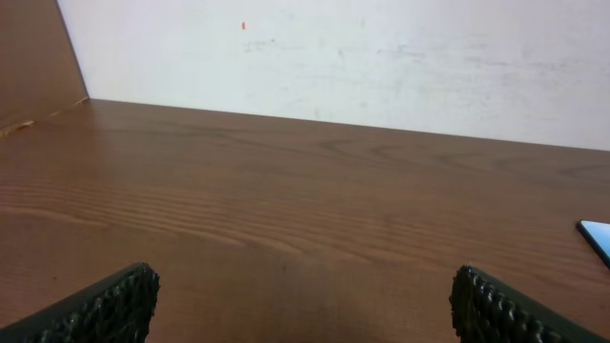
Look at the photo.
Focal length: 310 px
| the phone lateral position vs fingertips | Right: 34.4 cm |
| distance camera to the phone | 36.6 cm |
